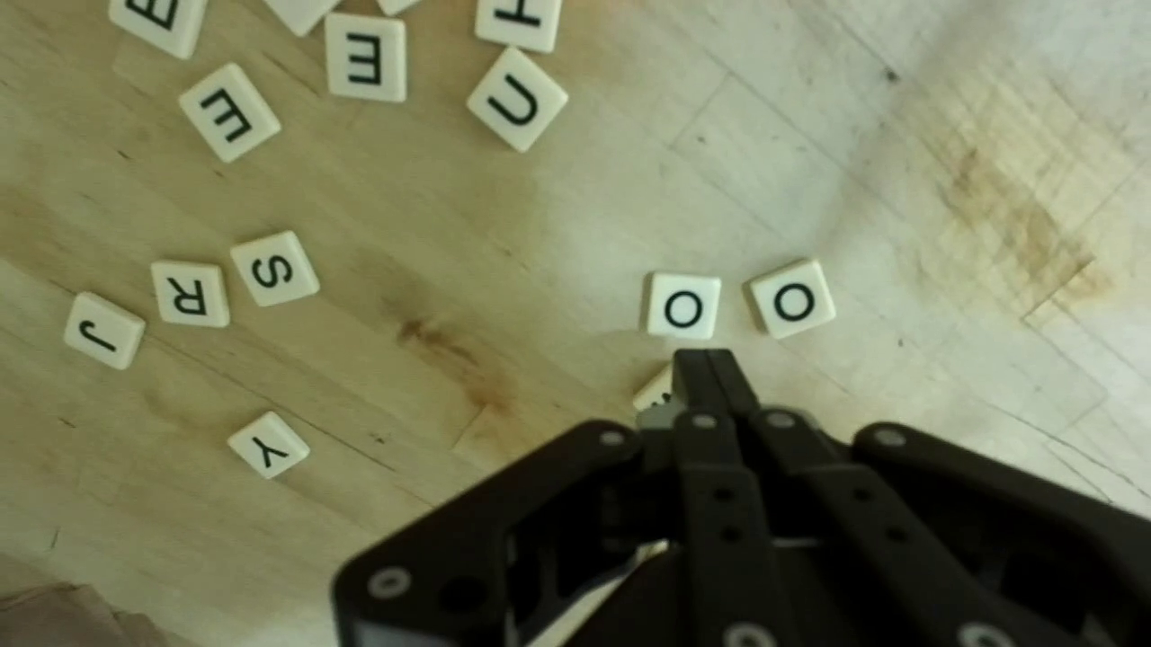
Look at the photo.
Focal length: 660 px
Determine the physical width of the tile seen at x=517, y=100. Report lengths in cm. 1.9 cm
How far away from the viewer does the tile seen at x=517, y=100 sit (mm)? 162 mm
